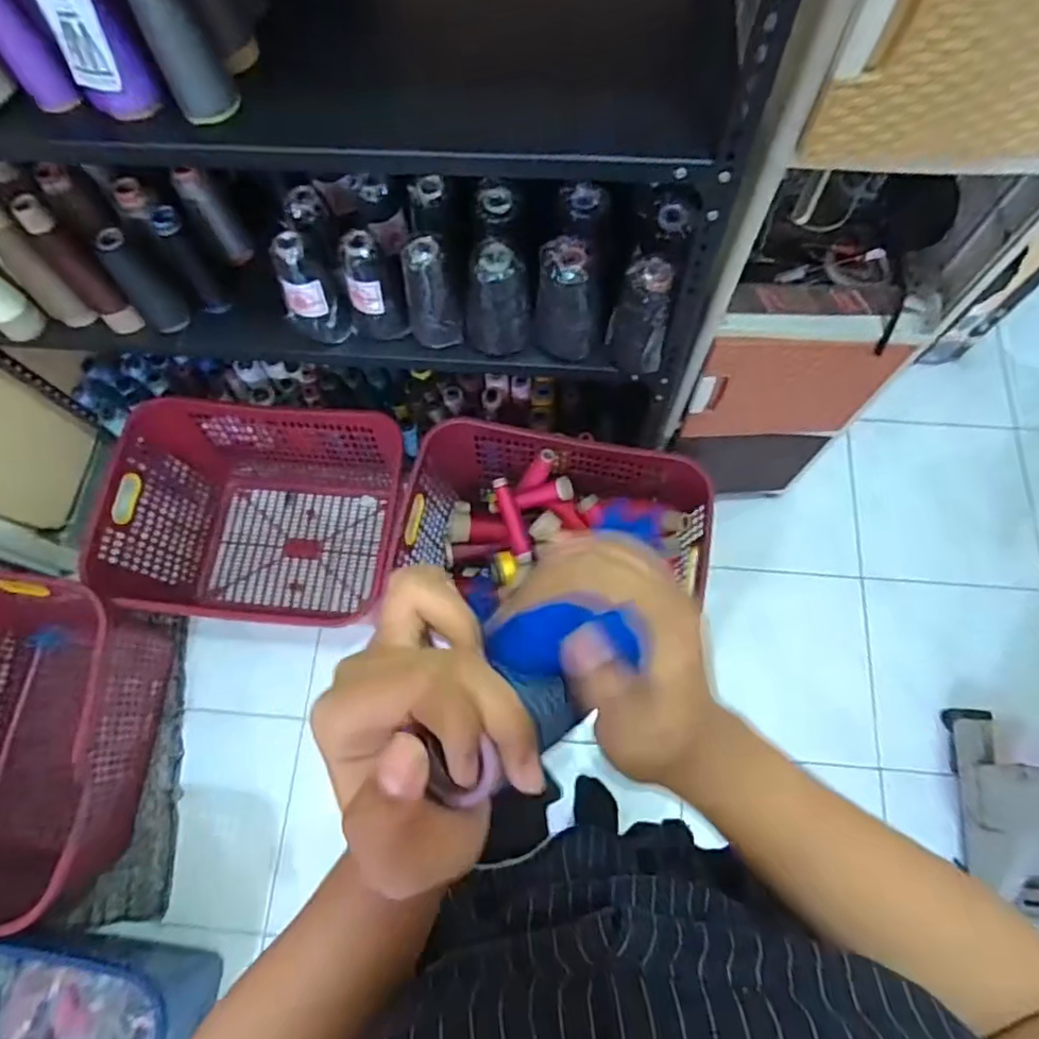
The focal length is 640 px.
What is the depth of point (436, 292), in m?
0.909
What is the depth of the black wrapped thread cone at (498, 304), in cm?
91.7
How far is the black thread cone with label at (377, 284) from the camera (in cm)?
95.2
